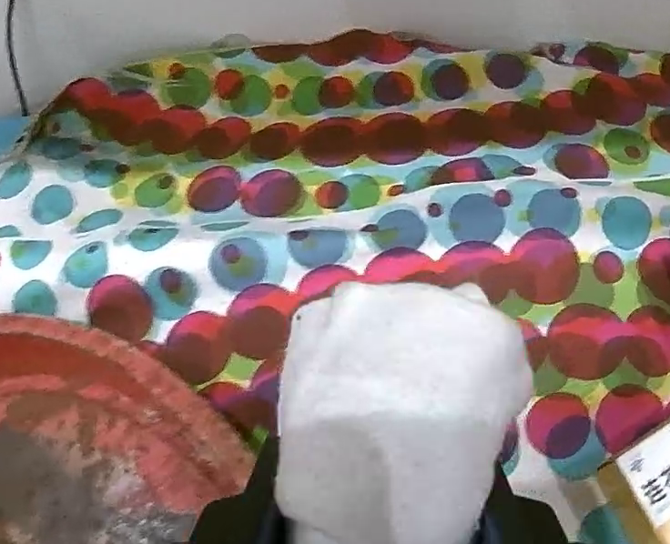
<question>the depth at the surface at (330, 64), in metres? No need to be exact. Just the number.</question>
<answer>0.29</answer>
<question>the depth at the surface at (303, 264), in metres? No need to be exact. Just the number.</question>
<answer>0.24</answer>
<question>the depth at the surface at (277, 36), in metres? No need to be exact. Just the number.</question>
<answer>0.29</answer>
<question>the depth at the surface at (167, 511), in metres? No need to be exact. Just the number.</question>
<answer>0.20</answer>
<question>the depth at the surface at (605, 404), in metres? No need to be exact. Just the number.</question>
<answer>0.19</answer>
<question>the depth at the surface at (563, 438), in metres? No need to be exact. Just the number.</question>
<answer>0.19</answer>
